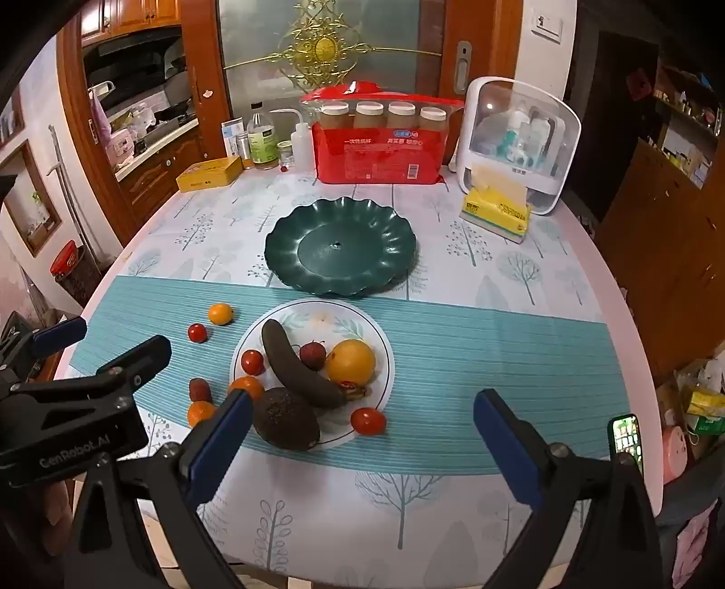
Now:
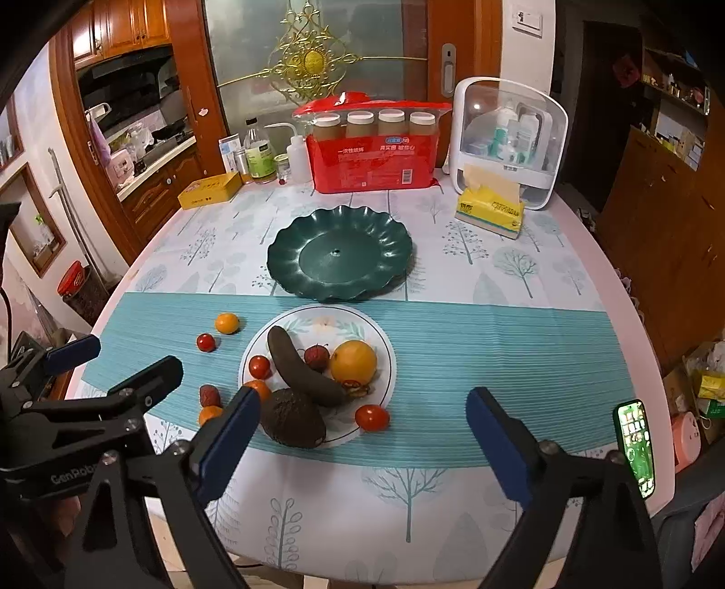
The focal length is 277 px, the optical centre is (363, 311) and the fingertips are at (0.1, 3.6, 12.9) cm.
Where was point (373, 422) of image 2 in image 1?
[369, 426]
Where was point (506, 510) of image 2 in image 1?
[498, 520]
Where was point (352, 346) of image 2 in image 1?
[350, 345]
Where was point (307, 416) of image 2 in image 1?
[301, 418]
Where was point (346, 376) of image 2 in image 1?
[343, 377]
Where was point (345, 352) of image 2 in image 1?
[342, 351]
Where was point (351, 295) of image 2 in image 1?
[351, 291]
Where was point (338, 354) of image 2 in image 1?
[335, 353]
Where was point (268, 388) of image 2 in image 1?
[260, 385]
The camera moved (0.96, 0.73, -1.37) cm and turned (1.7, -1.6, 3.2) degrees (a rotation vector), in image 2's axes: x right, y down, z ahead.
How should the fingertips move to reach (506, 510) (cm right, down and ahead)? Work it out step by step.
In image 1: (498, 520)
Lens distortion: too large to triangulate
Depth: about 21.2 cm
Right of the camera: about 15.4 cm
Down from the camera: about 21.5 cm
From the fingertips = (right, down, depth) - fingertips = (15.4, 21.5, 21.2) - (0.1, 3.6, 12.9) = (15.3, 17.9, 8.3) cm
Between the fingers? no
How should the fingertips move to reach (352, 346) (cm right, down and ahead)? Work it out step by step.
In image 1: (350, 345)
Lens distortion: small
Without the rotation = (350, 345) rotated by (-1.7, 1.6, -3.2) degrees = (360, 354)
Parallax in x = 360 - 352 = 8 px, too small to triangulate
Depth: about 30.3 cm
Right of the camera = (x - centre x) * depth / focal length = (352 - 363) * 30.3 / 277 = -1.2 cm
Down from the camera = (y - centre y) * depth / focal length = (346 - 311) * 30.3 / 277 = 3.8 cm
From the fingertips = (right, down, depth) - fingertips = (-1.2, 3.8, 30.3) - (0.1, 3.6, 12.9) = (-1.3, 0.2, 17.4) cm
Between the fingers? no
